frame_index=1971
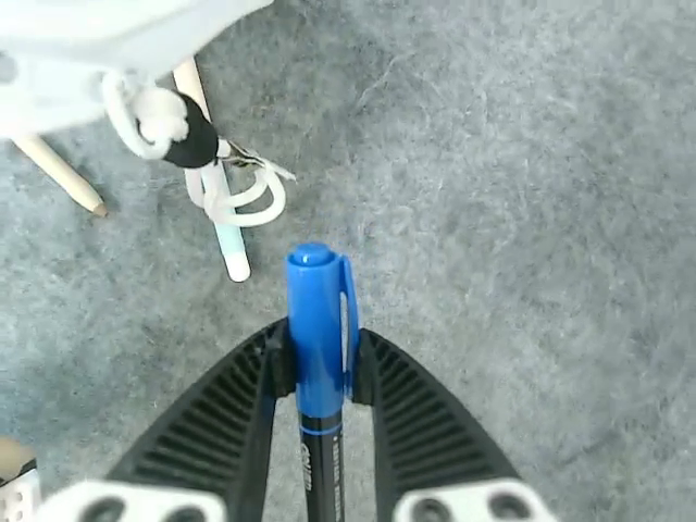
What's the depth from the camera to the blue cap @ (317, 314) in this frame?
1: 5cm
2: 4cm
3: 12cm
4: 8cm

3

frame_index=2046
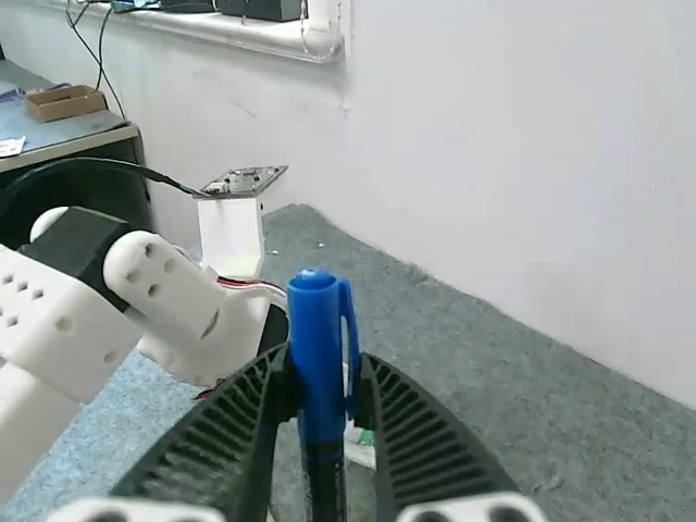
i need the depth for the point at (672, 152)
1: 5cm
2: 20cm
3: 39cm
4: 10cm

3

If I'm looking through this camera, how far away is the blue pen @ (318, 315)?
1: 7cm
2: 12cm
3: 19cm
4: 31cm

2

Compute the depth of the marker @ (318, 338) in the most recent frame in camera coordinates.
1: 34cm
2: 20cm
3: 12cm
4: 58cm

3

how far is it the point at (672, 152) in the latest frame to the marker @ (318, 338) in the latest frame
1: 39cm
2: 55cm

1

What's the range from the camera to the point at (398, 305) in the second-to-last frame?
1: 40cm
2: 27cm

2

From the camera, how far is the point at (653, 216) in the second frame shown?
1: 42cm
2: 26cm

1

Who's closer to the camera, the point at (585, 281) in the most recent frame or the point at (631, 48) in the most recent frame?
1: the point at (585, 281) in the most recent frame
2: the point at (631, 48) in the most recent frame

2

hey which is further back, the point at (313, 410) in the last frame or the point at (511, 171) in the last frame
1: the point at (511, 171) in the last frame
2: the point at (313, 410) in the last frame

1

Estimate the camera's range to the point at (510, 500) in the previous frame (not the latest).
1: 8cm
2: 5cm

1

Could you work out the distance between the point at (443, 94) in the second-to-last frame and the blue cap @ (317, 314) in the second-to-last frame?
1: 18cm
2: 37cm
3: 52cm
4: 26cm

1

